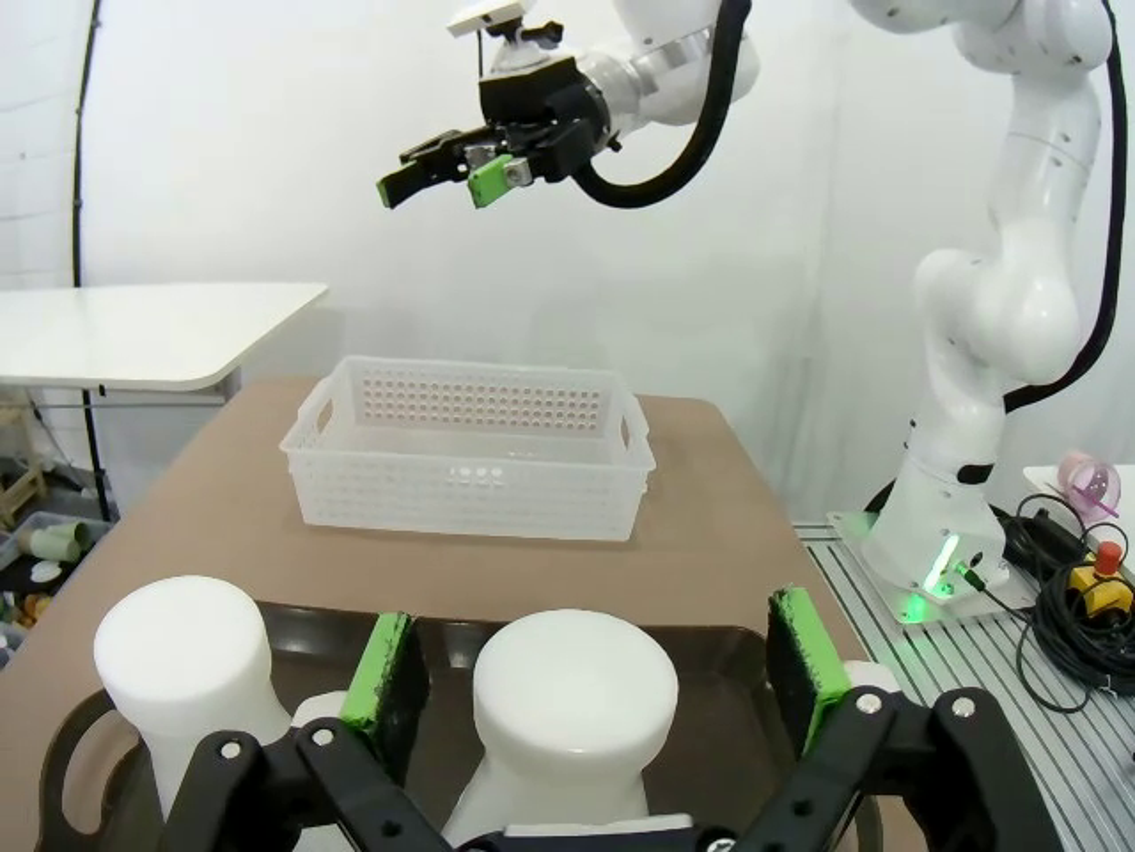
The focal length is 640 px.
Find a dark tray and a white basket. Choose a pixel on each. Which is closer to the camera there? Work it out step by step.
Dark tray: at (722, 762), depth ≈ 31.7 cm
White basket: at (486, 426), depth ≈ 66.8 cm
Comparison: 31.7 < 66.8
Closer: dark tray
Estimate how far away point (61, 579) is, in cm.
133.9
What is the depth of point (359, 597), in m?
0.42
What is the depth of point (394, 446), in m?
0.63
